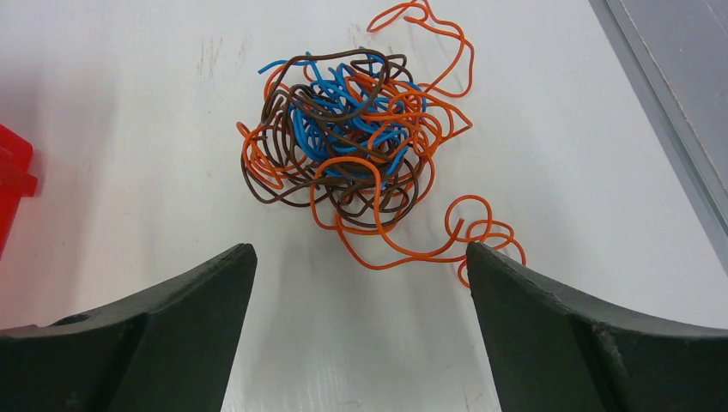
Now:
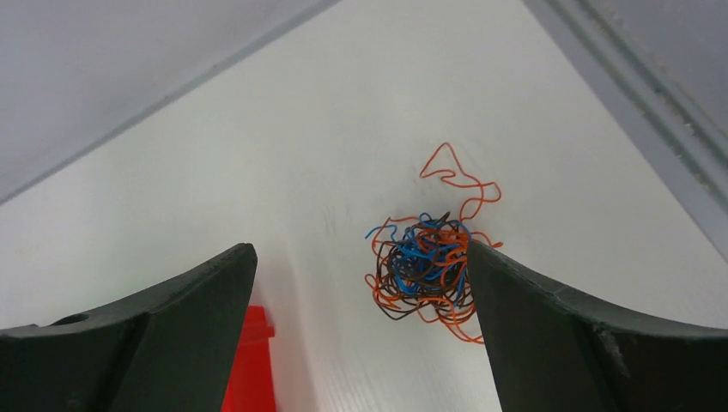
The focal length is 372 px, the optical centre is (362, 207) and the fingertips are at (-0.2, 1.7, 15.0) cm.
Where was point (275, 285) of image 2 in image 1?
[73, 122]
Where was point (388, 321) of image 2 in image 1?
[254, 203]
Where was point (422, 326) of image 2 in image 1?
[311, 226]
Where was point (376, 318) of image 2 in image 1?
[237, 195]
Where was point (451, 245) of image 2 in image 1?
[396, 100]
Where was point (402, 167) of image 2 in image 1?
[354, 5]
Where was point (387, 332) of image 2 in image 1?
[249, 224]
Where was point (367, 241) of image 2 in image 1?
[260, 77]
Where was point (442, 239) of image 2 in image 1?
[383, 88]
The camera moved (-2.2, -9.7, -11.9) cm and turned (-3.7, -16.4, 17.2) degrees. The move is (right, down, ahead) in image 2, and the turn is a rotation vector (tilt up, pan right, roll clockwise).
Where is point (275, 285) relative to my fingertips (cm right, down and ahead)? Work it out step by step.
In image 1: (73, 122)
Lens distortion: small
Corrected for the turn = (73, 122) rotated by (3.7, 16.4, -17.2) degrees = (200, 174)
Shift in y = 174 - 285 = -111 px
Pixels from centre = 174 - 207 = -33 px
Depth = (focal length * move down - pixels from centre * move ahead) / shift = (372 * (-9.7) - (-33) * (-11.9)) / (-111) = (-3608.4 - 392.7) / (-111) = -4001.1 / (-111) = 36.0 cm
Right of the camera = (x - centre x) * depth / focal length = (275 - 362) * 36.0 / 372 = -8.4 cm
Down from the camera = (y - centre y) * depth / focal length = (285 - 207) * 36.0 / 372 = 7.5 cm
Offset = (right, down, depth) - fingertips = (-8.4, 7.5, 36.0) - (-0.2, 1.7, 15.0) = (-8.2, 5.8, 21.0) cm
Between the fingers? no
